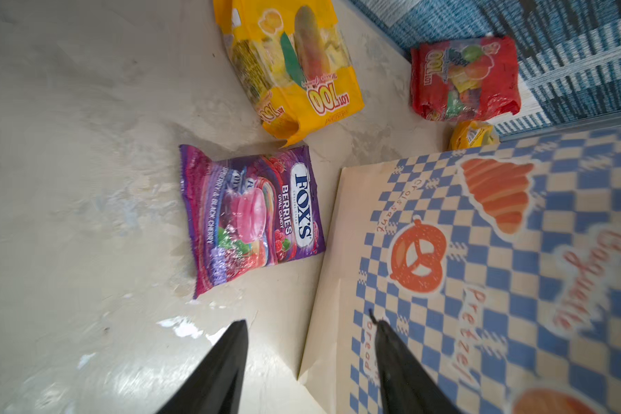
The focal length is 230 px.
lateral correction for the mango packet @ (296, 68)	Left
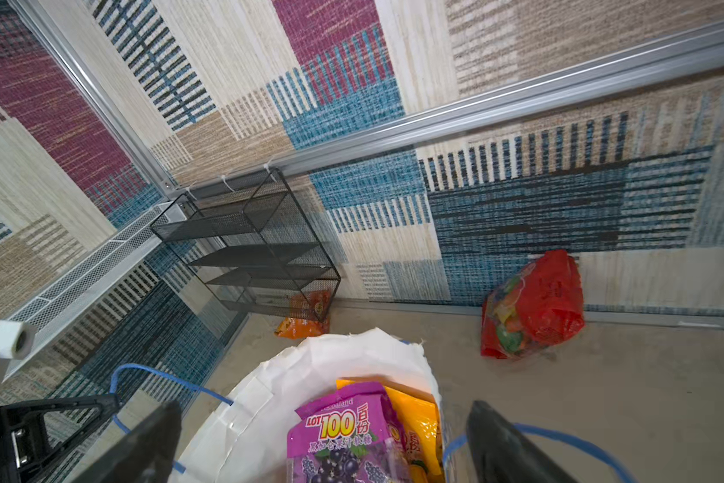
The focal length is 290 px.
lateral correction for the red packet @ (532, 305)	Right
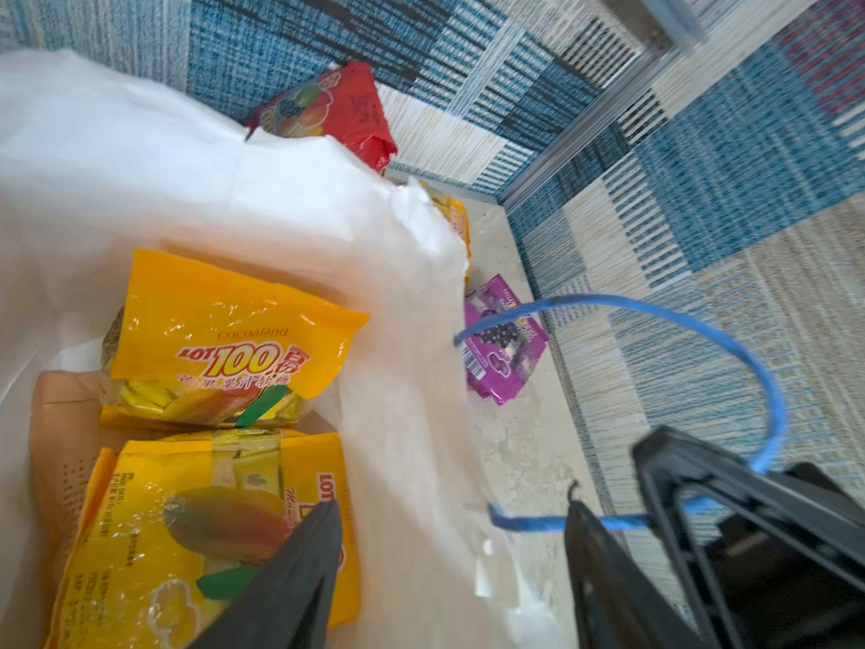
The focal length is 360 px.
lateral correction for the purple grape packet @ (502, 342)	Right
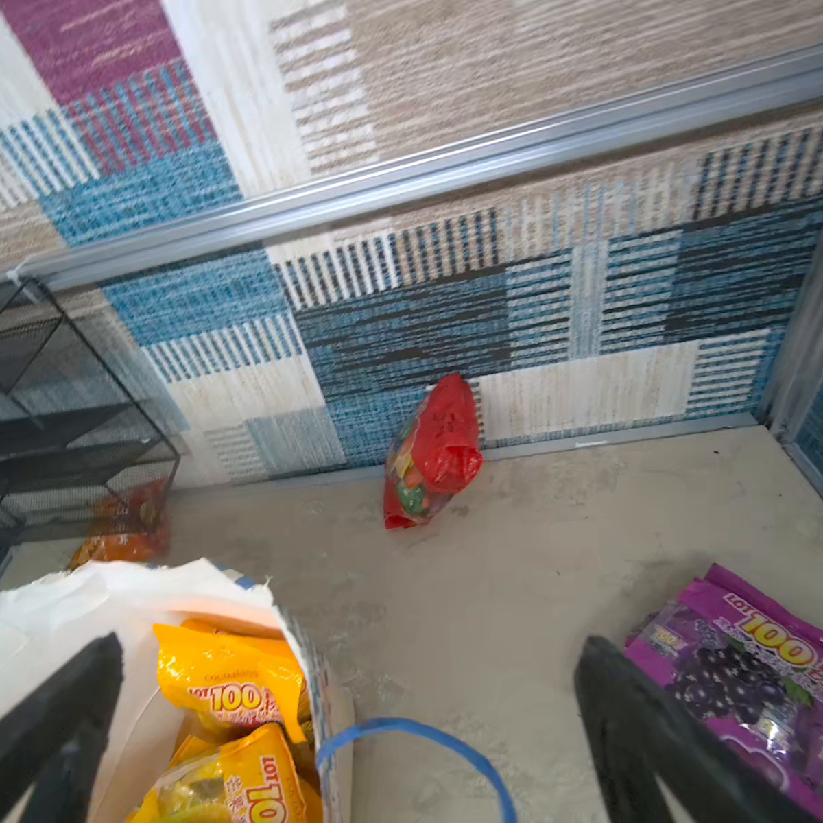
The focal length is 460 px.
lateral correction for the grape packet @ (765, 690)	Right
